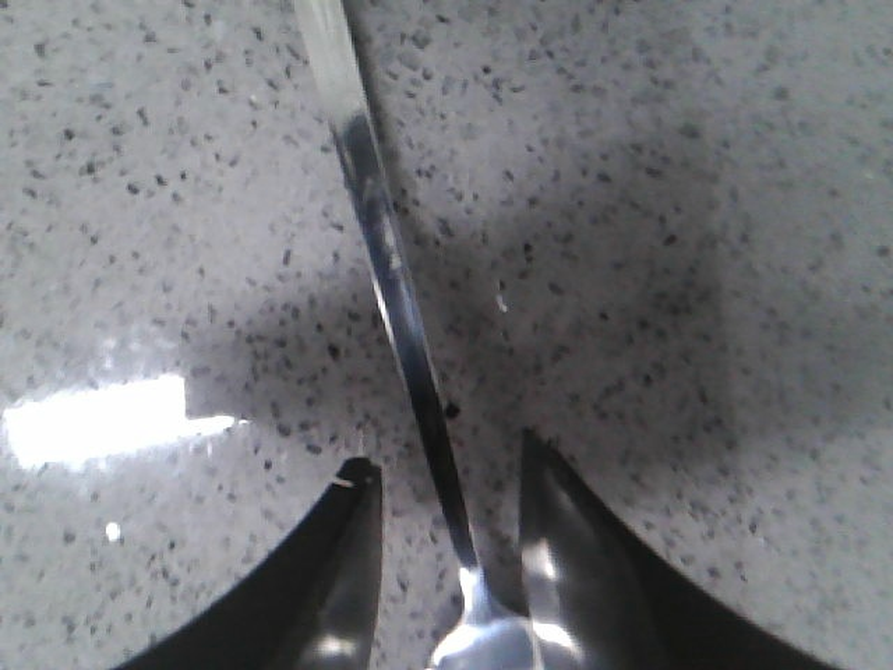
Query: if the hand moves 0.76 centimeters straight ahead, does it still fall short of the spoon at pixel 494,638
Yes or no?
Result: Yes
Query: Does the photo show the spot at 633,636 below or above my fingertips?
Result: Below
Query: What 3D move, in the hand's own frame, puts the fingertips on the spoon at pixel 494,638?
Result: 0.8 centimeters to the right, 4.6 centimeters down and 1.8 centimeters forward
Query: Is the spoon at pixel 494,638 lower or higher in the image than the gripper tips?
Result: Lower
